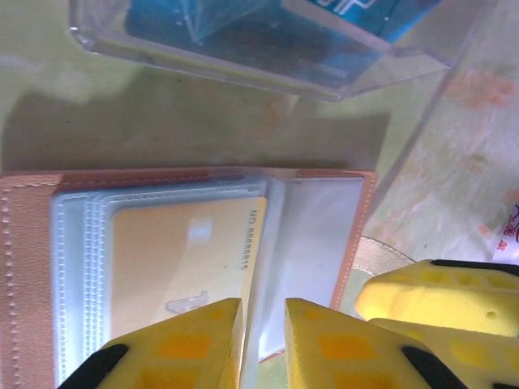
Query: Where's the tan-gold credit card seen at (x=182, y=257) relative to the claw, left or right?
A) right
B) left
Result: B) left
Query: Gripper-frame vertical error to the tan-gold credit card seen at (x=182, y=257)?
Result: up 0.2 inches
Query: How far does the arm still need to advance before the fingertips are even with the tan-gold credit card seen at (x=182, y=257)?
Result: 0.4 inches
